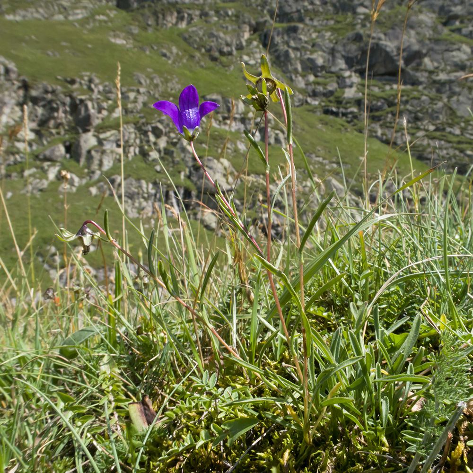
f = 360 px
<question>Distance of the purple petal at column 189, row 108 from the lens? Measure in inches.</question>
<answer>7.1</answer>
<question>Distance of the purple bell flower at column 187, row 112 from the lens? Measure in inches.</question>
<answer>7.1</answer>
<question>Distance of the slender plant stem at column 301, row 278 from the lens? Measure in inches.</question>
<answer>5.7</answer>
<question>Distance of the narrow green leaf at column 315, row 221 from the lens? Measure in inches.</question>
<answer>6.0</answer>
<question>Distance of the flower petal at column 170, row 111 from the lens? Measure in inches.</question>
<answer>7.0</answer>
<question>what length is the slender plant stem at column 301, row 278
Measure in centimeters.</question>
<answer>14.1</answer>
